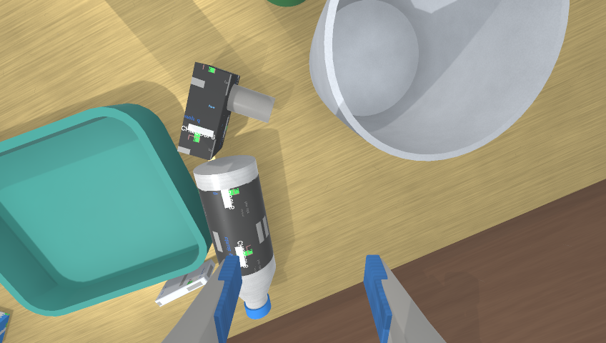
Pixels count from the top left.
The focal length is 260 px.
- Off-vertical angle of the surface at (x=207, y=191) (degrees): 61
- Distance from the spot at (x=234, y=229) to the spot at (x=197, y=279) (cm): 9.9
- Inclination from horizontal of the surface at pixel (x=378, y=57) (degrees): 0
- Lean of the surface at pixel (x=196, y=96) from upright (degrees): 90
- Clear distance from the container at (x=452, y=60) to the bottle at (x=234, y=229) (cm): 8.4
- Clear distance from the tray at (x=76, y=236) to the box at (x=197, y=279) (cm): 1.6
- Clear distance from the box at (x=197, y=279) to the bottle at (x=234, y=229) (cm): 1.8
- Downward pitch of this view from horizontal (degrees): 71
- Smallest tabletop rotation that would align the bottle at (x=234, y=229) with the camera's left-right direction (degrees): 83
